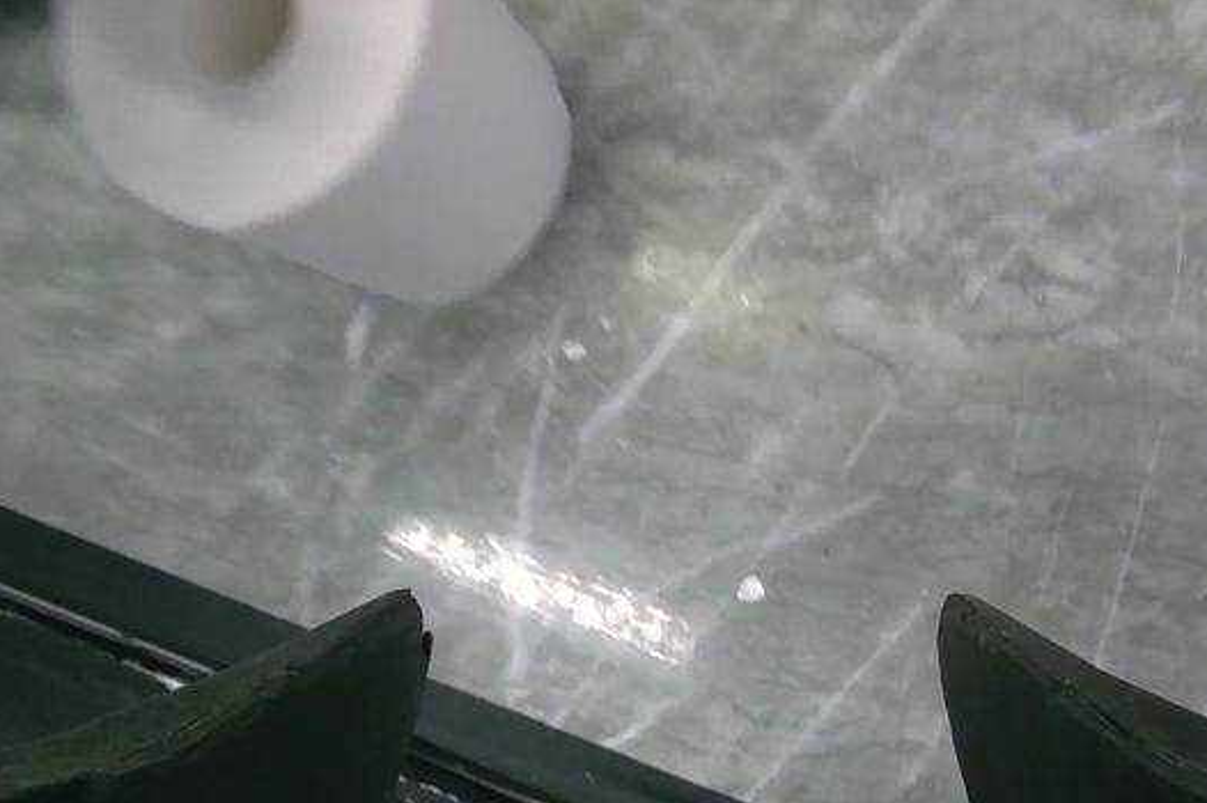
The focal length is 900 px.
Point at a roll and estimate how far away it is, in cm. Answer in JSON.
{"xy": [359, 120], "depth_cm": 23.0}
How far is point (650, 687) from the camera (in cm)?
32.4
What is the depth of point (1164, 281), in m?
0.287
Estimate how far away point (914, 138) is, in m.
0.301
